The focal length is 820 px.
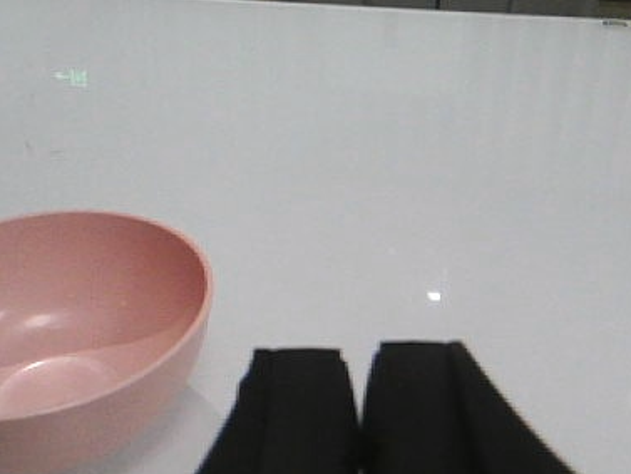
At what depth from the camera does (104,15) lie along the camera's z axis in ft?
2.759

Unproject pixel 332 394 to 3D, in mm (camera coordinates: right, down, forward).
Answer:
(2, 19, 102)

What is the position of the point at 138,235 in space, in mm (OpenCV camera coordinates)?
(-82, -1, 384)

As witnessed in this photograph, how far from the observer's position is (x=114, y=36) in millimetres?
785

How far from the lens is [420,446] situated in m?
0.094

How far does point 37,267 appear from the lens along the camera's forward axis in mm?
391

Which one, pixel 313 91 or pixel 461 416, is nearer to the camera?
pixel 461 416

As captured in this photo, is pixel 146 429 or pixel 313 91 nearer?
pixel 146 429

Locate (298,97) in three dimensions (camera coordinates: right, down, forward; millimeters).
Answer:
(-14, -113, 662)

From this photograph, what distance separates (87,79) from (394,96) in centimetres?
25.6

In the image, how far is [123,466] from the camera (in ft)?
1.100

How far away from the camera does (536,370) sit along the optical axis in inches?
15.14

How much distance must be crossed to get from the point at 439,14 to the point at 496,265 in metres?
0.484

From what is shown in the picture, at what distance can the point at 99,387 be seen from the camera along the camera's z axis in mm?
358

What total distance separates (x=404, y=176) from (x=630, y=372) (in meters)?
0.212

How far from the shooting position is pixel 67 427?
0.948ft

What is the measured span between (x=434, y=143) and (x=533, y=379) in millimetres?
253

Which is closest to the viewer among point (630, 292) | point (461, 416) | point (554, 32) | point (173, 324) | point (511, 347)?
point (461, 416)

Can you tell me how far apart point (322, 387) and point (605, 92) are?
25.35 inches

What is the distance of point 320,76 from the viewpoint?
2.321ft

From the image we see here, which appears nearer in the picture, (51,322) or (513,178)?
(51,322)

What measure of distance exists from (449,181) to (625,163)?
0.132m

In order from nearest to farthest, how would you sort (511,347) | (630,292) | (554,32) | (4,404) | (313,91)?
1. (4,404)
2. (511,347)
3. (630,292)
4. (313,91)
5. (554,32)
